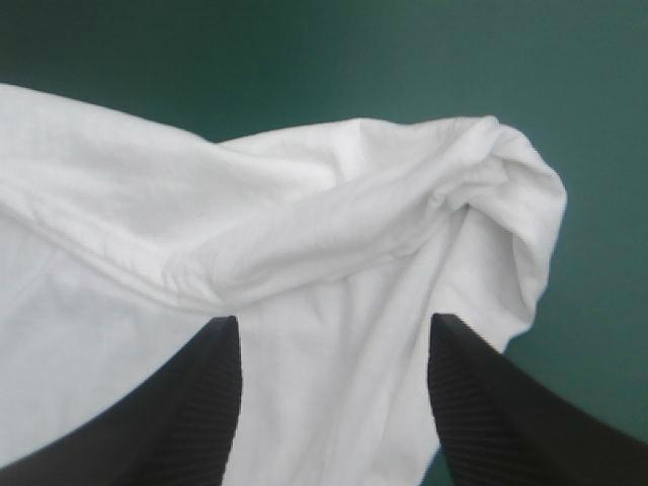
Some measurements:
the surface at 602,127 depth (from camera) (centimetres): 23.3
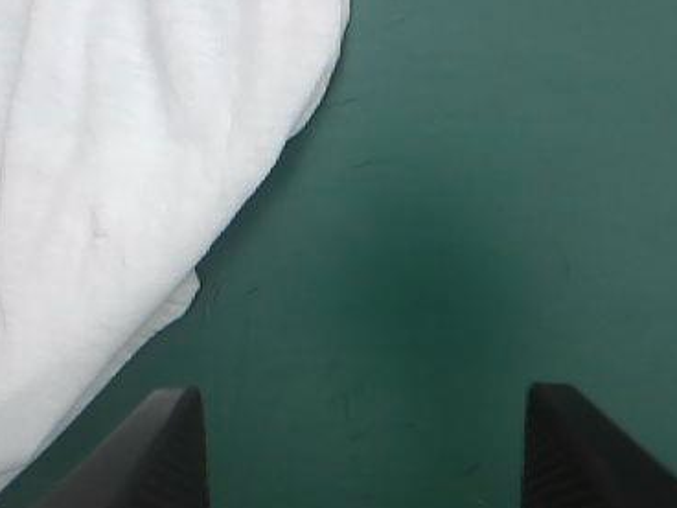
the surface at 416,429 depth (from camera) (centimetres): 29.8
